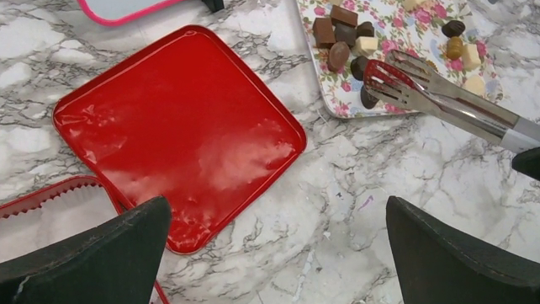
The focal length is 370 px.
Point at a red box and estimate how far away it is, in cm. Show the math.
Position in the image: (178, 133)
Opposite edges: (117, 65), (245, 208)
Apparent size = √((245 - 117)² + (208 - 65)²) = 192 px
Actual size ≈ 18.7 cm
Distance from the camera = focal length × actual size / apparent size = 370 × 18.7 / 192 = 36.0 cm
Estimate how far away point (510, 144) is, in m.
0.307
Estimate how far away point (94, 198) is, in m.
0.306
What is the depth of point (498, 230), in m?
0.467
